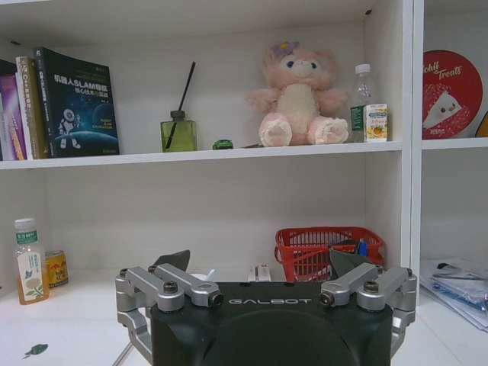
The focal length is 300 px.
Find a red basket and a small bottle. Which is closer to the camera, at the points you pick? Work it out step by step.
Red basket: at (302, 248), depth ≈ 61.8 cm
Small bottle: at (33, 278), depth ≈ 71.9 cm
Comparison: 61.8 < 71.9
Closer to the camera: red basket
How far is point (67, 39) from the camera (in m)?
0.810
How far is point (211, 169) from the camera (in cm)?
87.5
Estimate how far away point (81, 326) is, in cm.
59.1
